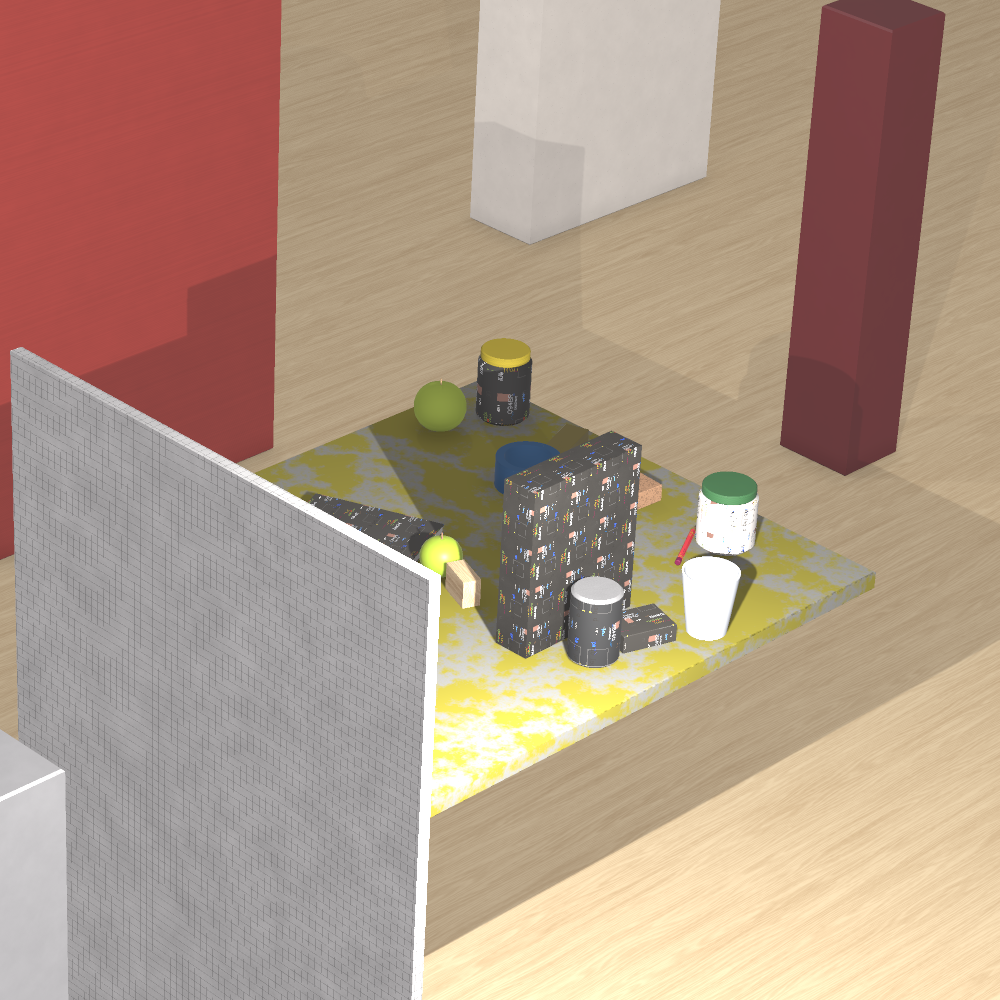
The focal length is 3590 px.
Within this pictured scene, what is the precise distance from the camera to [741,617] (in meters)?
5.161

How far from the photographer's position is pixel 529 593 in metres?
4.980

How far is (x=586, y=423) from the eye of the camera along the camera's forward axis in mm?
7330

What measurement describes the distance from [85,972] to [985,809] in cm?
164.4

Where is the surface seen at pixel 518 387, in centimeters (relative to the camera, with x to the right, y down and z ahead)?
(2.9, -17.6, 561.2)

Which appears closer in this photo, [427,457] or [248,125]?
[427,457]

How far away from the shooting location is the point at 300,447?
7.181 metres

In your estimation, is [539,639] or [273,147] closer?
[539,639]

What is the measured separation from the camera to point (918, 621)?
669.4 centimetres

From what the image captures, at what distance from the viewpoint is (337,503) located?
5.370m

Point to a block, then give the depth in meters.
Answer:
(463, 584), 5.126 meters

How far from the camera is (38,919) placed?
16.421 ft

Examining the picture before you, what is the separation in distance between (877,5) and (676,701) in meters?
1.427

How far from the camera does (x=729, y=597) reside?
5067 millimetres

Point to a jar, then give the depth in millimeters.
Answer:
(727, 513), 5275 millimeters

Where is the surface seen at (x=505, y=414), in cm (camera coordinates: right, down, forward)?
(0.9, -13.4, 562.9)

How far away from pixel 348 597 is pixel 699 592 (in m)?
0.627

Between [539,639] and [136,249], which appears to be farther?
[136,249]

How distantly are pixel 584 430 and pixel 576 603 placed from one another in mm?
651
